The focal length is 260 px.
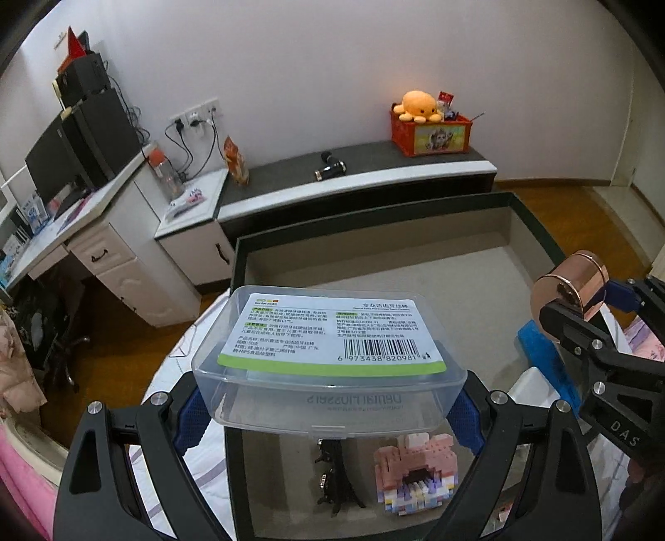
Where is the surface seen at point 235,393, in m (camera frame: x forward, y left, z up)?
(0.068, 0.027, -0.036)

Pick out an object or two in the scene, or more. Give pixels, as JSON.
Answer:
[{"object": "clear plastic box", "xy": [328, 366]}]

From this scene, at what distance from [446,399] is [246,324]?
0.074m

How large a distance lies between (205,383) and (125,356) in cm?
148.5

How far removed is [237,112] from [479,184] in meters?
1.088

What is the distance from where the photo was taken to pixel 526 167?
1.237 m

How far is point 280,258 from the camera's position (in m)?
0.230

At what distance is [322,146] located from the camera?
1092 millimetres

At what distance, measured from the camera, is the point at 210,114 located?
2.858 feet

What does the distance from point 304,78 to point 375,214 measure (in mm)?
989

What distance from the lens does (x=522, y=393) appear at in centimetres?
12.2

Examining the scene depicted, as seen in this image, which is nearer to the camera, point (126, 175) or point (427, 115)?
point (126, 175)

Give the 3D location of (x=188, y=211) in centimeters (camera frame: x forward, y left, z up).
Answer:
(90.5, 55.5, 25.0)

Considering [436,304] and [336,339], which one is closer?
[336,339]

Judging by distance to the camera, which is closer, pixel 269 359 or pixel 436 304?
pixel 269 359

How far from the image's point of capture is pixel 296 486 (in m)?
0.132

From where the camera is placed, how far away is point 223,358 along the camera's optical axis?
7.3cm

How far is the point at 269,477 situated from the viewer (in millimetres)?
135
